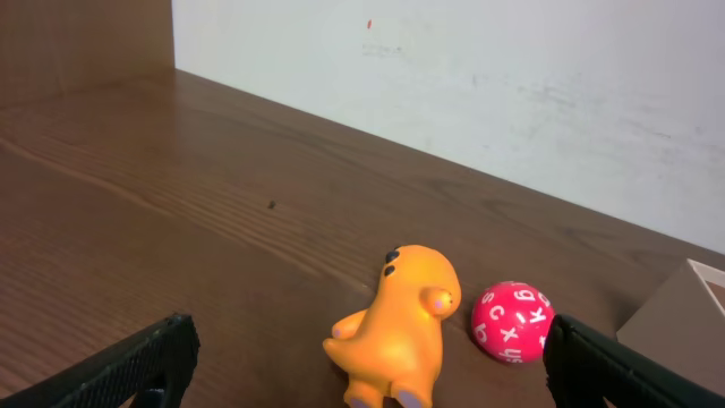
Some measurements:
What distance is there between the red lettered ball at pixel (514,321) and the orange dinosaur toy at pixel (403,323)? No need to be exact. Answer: 102 mm
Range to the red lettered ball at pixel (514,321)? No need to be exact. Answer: 280 mm
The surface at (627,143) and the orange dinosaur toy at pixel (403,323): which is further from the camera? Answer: The surface at (627,143)
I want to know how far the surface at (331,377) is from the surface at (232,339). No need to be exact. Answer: 77 mm
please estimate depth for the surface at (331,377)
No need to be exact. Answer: 260 mm
